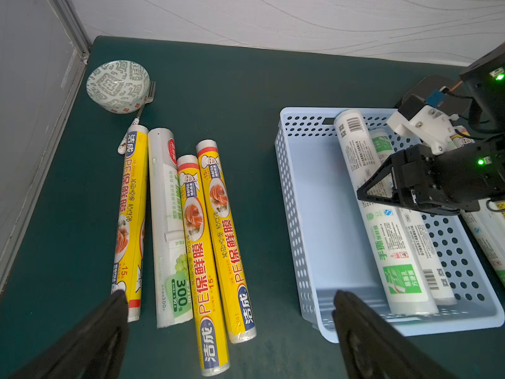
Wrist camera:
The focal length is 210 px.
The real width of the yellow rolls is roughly 37 mm.
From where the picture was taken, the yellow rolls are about 325 mm away.
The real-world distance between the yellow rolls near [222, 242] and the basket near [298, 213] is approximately 120 mm.
